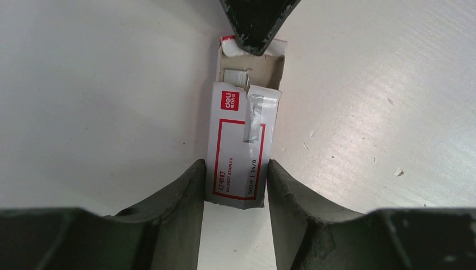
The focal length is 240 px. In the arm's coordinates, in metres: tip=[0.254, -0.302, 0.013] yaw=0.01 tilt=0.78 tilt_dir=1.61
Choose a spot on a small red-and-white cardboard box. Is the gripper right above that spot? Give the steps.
Small red-and-white cardboard box: pixel (243, 104)
Where the gripper would land: (236, 165)
Gap right in the picture ≈ 0.004 m
Gap up in the picture ≈ 0.036 m
Picture right, in the arm's axes = (cos(yaw), sin(yaw)) = (cos(0.01), sin(0.01)) = (1.000, 0.010)
Picture up, in the arm's axes = (-sin(yaw), cos(yaw)) = (-0.010, 1.000)
Move = gap right · picture right + gap up · picture up = 0.004 · (1.000, 0.010) + 0.036 · (-0.010, 1.000) = (0.004, 0.036) m
New position = tip + move = (0.254, -0.302) + (0.004, 0.036) = (0.258, -0.266) m
Distance to move = √(0.004² + 0.036²) = 0.036 m
Lined up (within 0.02 m)? 0.036 ≥ 0.02, so no
